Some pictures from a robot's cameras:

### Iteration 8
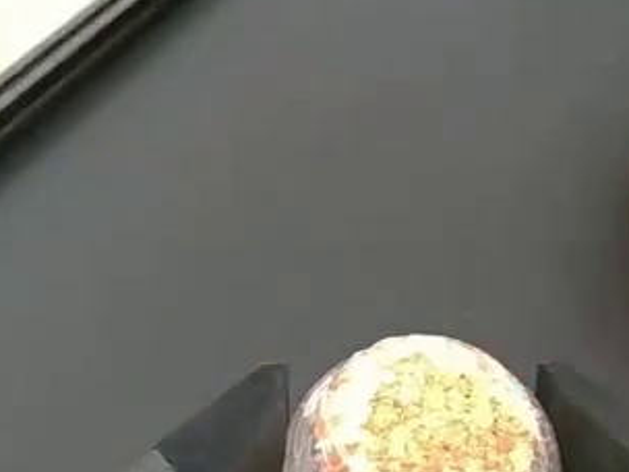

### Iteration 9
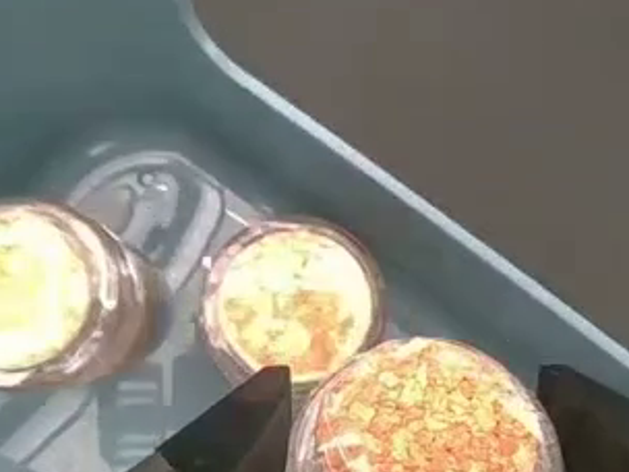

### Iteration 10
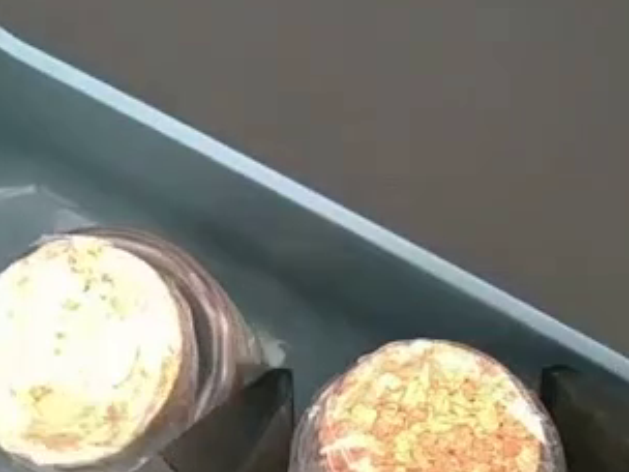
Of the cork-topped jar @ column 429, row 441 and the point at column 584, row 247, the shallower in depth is the cork-topped jar @ column 429, row 441.
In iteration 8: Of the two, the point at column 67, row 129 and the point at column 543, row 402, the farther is the point at column 67, row 129.
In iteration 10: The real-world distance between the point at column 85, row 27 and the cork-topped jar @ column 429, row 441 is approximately 0.133 m.
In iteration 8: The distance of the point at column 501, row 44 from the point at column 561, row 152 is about 0.078 m.
